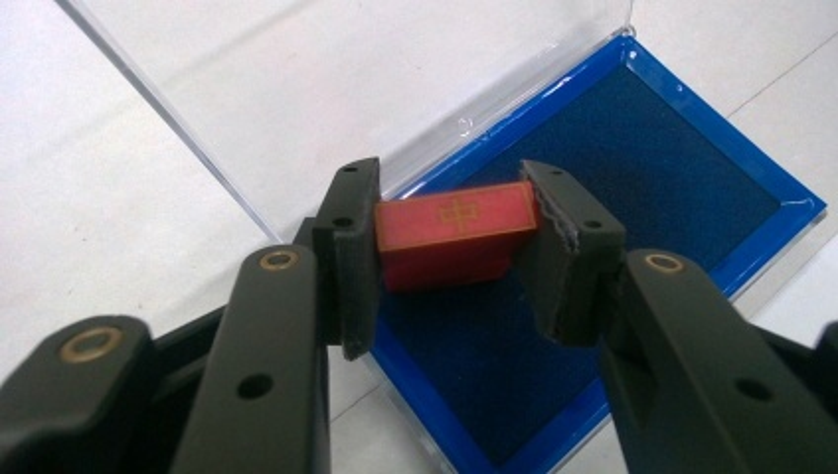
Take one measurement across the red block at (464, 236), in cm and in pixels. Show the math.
Actual span ≈ 3.0 cm
Opposite edges: (377, 250), (537, 225)
Apparent span = √((537 - 377)² + (250 - 225)²) = 162 px
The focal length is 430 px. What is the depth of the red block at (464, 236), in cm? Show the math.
Distance from the camera = focal length · actual span / apparent span = 430 · 3.0 / 162 = 8.0 cm
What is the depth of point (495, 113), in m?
0.156
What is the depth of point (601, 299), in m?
0.075
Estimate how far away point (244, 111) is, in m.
0.156
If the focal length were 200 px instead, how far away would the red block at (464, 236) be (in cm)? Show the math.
Distance from the camera = focal length · actual span / apparent span = 200 · 3.0 / 162 = 3.7 cm
